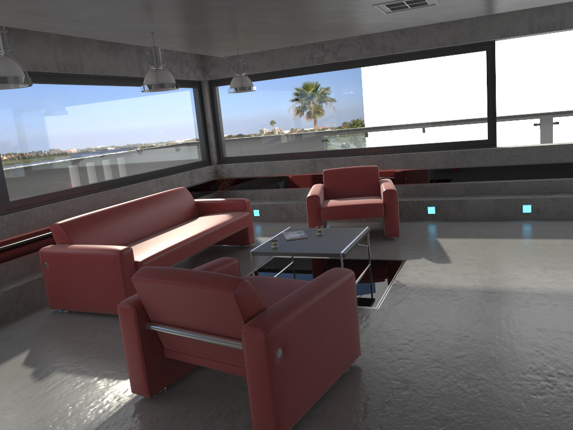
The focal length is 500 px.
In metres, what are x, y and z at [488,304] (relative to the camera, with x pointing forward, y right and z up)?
(4.13, 1.68, -0.75)

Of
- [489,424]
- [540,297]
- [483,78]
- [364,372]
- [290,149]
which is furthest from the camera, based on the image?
[290,149]

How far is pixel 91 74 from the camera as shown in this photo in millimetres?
6382

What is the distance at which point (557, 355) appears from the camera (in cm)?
323

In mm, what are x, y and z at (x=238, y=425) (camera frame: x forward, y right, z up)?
(2815, -275, -1195)

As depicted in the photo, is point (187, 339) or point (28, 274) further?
point (28, 274)

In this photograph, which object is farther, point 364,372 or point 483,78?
point 483,78

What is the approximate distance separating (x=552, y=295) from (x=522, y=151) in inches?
134

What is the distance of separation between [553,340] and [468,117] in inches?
182

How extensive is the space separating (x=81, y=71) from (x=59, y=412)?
4.42m

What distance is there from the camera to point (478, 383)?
300 cm

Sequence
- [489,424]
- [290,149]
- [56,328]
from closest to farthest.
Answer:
[489,424], [56,328], [290,149]

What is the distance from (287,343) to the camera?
259 centimetres

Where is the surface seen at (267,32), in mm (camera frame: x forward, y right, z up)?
(5610, -218, 2059)

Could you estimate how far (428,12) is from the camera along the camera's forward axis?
531cm

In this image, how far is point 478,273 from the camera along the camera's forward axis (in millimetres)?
4893

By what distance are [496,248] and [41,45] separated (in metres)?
5.64

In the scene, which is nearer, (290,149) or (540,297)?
(540,297)

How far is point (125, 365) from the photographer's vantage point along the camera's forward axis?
12.1ft

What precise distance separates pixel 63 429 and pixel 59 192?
3642 millimetres

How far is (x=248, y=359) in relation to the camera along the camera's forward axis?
2.55 metres

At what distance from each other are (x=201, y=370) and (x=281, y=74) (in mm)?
5914

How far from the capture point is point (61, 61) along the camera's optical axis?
19.2ft
